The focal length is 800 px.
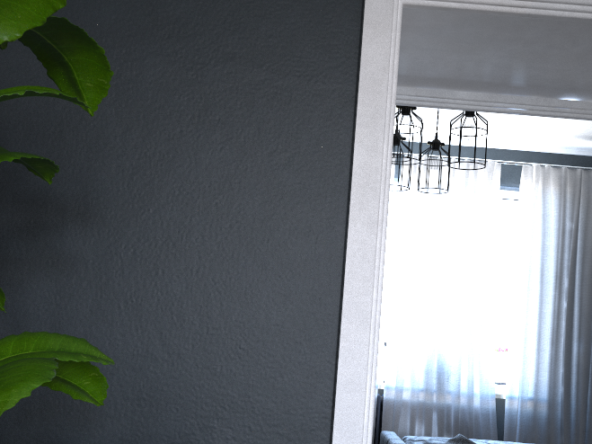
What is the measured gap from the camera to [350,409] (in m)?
2.02

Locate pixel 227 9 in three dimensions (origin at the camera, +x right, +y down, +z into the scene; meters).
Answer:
(-0.18, -0.57, 2.18)

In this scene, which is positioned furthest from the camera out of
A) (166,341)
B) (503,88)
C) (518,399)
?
(518,399)

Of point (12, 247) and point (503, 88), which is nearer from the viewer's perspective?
point (12, 247)

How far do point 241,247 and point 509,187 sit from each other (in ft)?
17.5

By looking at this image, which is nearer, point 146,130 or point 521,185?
point 146,130

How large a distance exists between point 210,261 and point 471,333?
481cm

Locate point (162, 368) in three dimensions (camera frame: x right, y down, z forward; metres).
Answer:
(-0.35, 0.38, 2.06)

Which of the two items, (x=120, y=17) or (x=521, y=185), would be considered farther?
(x=521, y=185)

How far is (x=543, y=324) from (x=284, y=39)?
16.6 feet

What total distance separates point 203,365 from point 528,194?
524 cm

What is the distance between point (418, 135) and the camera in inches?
276

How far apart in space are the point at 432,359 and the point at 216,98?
481 centimetres

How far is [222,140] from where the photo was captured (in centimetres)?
214

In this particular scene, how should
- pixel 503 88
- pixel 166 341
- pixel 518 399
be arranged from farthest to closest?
pixel 518 399
pixel 503 88
pixel 166 341

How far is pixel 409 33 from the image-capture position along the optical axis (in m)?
2.55

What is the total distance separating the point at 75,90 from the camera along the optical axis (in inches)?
50.9

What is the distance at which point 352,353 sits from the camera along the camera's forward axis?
6.68 feet

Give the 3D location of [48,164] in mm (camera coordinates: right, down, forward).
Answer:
(-400, -93, 1290)

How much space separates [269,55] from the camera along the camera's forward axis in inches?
85.4

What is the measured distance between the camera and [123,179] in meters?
2.12

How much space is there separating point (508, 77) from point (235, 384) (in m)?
1.57

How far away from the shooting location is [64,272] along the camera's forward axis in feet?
6.85
